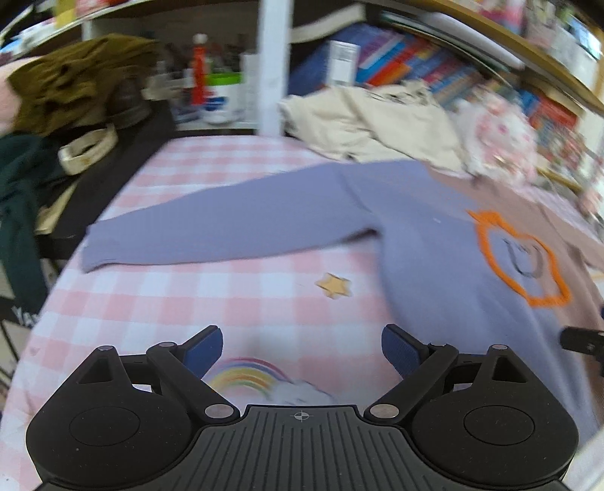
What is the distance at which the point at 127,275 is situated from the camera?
0.701 feet

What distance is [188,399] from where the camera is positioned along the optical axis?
0.206 feet

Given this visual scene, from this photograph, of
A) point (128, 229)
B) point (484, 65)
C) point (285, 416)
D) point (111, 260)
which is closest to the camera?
point (285, 416)

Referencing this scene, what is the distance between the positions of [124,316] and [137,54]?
1.435 ft

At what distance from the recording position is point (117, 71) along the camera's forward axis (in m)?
0.277

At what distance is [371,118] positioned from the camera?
1.366 ft

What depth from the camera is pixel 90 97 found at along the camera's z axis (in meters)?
0.252

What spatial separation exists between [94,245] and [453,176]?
51.2 centimetres

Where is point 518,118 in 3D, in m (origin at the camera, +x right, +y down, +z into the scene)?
(0.405, -0.269, 0.364)

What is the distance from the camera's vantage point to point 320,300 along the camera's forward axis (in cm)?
21.8

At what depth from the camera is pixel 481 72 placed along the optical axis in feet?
1.421

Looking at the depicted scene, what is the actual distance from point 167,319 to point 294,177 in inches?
8.75

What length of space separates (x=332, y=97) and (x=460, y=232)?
29.6cm

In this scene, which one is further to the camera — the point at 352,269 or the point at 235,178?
the point at 235,178

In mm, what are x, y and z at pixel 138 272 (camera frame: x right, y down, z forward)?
(-145, 10, 218)

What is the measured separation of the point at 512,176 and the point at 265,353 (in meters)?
0.564

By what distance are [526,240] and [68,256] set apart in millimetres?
568

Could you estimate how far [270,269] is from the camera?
237 mm

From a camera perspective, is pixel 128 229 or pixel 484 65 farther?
pixel 484 65

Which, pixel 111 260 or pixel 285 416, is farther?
pixel 111 260

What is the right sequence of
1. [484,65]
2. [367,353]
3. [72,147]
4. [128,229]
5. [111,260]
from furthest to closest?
[484,65], [72,147], [128,229], [111,260], [367,353]

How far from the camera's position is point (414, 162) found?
0.390 m

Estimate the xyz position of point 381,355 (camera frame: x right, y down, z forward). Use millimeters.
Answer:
(55, 67, 186)
